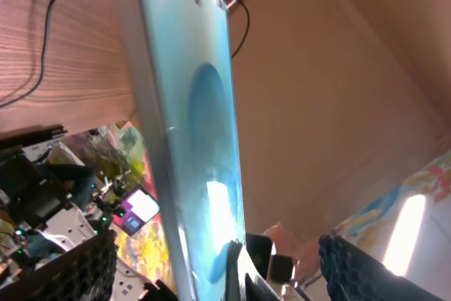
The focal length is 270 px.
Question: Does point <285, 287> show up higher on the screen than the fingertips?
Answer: no

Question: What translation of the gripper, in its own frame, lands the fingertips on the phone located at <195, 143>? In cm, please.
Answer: left 0.9, up 3.5, forward 1.2

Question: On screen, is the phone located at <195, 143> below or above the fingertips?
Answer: above

